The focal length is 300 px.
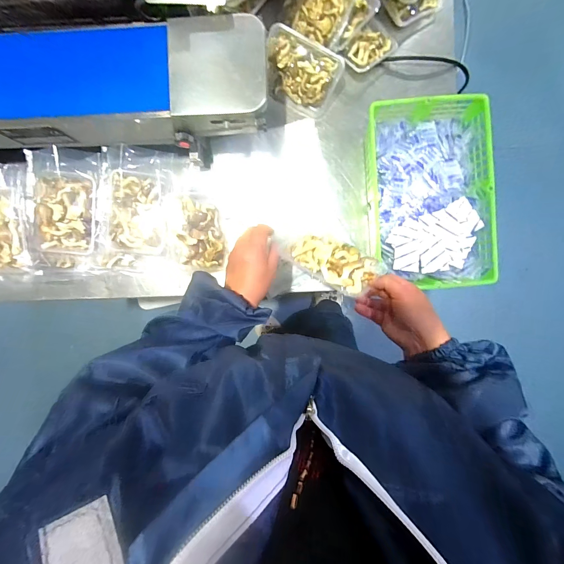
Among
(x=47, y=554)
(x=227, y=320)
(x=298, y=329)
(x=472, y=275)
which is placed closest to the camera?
(x=47, y=554)

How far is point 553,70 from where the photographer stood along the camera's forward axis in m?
1.55

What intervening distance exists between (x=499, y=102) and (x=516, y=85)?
0.351 ft

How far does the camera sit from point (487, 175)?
0.55m

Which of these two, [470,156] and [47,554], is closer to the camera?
[47,554]

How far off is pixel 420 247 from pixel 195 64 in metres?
0.49

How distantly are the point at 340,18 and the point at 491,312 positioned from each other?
5.969 ft

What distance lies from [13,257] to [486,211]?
894mm

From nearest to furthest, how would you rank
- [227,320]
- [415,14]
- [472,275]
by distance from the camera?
[227,320], [472,275], [415,14]

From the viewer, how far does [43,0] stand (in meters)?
0.48

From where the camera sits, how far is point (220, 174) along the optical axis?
0.67 meters

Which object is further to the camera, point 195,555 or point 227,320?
point 227,320

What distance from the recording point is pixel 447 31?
0.67 metres

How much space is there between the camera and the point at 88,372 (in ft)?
1.07

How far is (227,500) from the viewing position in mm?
145

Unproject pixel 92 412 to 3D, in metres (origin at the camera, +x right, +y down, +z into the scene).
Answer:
(-0.174, 0.120, 0.276)

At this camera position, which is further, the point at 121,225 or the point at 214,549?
the point at 121,225

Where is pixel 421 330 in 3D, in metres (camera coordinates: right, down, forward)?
(0.182, 0.064, 0.392)

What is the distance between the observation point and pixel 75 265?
0.65 meters

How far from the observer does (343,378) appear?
26.2 cm

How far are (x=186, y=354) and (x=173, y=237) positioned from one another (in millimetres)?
303

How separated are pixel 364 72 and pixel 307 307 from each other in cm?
91.4

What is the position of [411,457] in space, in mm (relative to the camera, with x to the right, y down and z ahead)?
(86, 117, 200)
